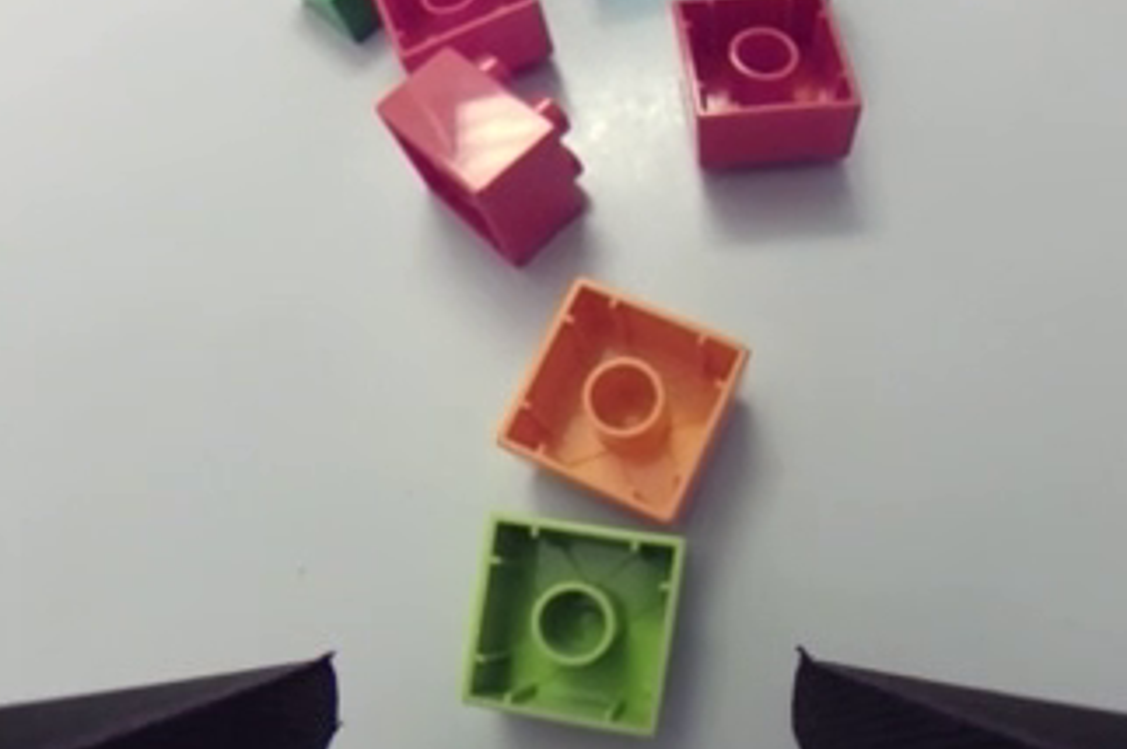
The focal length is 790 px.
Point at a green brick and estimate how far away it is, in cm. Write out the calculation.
Pixel: (582, 582)
Opposite edges: (476, 608), (669, 638)
Size in the image = sqrt((669 - 476)**2 + (638 - 608)**2) = 195 px
Physical size ~ 3.2 cm
Distance = focal length * physical size / size in the image = 790 * 3.2 / 195 = 13.0 cm
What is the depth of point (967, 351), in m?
0.139
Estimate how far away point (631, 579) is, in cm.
13.0
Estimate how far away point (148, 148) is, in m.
0.184
